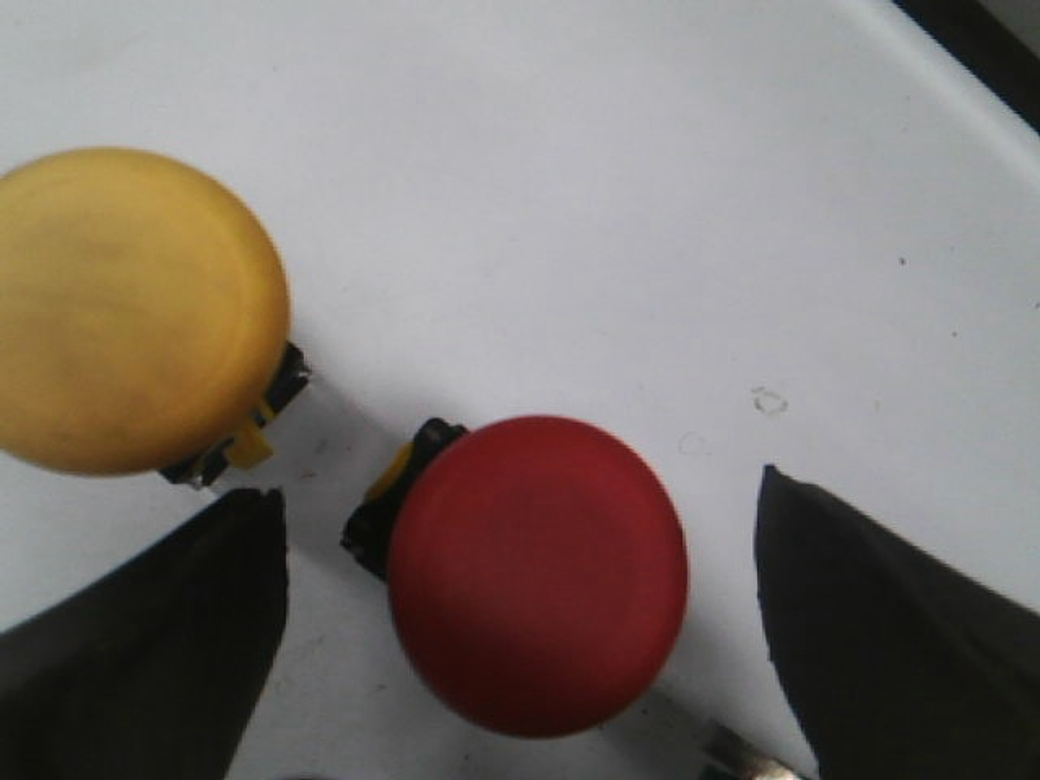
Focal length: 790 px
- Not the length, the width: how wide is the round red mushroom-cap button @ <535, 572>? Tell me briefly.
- Close to 1.5 inches.
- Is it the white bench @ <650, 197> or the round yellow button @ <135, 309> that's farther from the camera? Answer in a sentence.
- It would be the white bench.
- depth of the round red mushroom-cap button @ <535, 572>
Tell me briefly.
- Roughly 3.8 inches.
